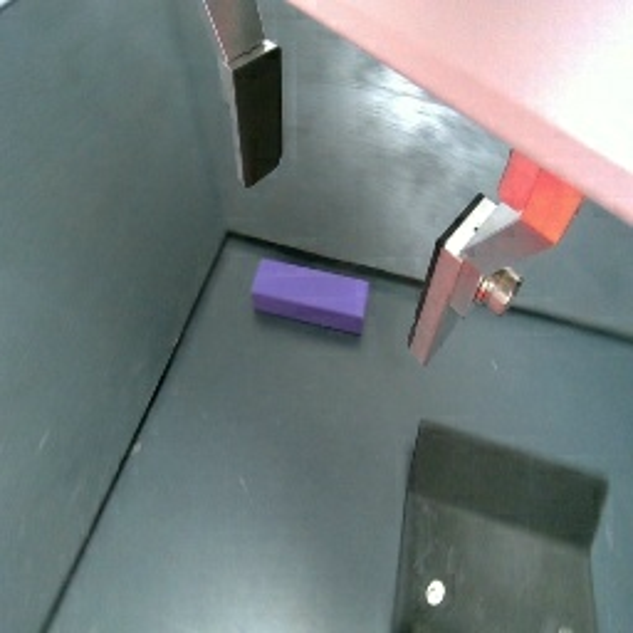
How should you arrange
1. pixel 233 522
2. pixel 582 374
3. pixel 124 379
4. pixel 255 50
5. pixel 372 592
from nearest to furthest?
pixel 255 50
pixel 372 592
pixel 233 522
pixel 124 379
pixel 582 374

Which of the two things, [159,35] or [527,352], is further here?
[159,35]

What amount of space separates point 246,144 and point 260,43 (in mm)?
31

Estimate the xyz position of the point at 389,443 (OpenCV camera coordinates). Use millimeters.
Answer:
(61, 72, 296)

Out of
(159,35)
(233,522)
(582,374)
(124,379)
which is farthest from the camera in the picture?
(159,35)

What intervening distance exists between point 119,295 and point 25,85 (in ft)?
0.42

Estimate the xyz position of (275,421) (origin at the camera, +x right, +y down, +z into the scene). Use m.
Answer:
(-0.026, 0.061, 0.306)

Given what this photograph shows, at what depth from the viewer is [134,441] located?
0.30m

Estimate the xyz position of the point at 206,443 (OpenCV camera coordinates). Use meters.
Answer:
(-0.079, 0.072, 0.298)

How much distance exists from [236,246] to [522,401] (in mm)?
280

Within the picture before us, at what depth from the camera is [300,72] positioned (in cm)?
36.1

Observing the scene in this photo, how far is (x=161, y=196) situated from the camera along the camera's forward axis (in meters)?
0.34

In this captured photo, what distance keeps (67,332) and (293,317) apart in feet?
0.57

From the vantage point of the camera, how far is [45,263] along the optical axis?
0.27 metres

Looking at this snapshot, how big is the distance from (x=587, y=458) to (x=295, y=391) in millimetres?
225

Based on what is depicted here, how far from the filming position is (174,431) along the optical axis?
303 millimetres

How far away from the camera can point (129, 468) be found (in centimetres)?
29.0

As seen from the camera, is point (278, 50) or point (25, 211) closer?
point (278, 50)

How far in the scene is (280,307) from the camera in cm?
34.3

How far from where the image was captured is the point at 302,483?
11.16 inches

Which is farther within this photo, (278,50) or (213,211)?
(213,211)

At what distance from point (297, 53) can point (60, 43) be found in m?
0.19

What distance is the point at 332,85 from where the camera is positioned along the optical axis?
0.36 meters
